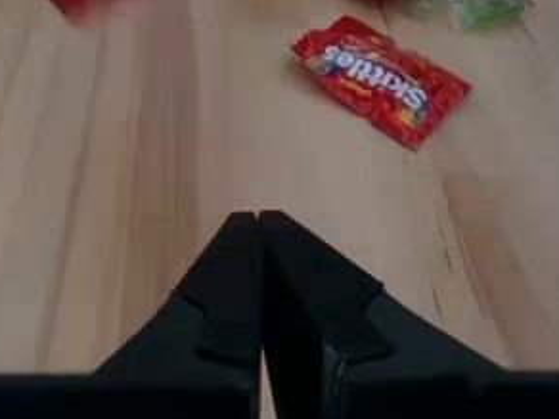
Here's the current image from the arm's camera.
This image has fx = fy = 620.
Input: Would the horizontal pixel coordinate of the centre be smaller than that of the shiny red candy packet at pixel (385, 81)?
A. no
B. yes
Output: B
Input: Sweeping your eyes across from the left edge, would the shiny red candy packet at pixel (385, 81) be seen after or before the midpoint?
A. after
B. before
Output: A
